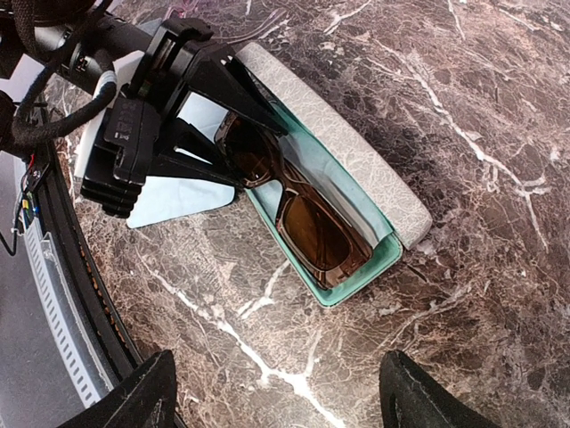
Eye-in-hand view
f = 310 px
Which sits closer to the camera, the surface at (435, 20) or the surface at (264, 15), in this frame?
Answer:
The surface at (435, 20).
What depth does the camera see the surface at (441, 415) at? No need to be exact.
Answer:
Approx. 0.05 metres.
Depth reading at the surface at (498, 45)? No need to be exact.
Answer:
Approx. 0.20 metres.
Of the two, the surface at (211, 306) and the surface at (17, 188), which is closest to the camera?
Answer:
The surface at (211, 306).
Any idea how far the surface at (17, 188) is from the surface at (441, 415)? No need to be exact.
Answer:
Approx. 0.63 metres.
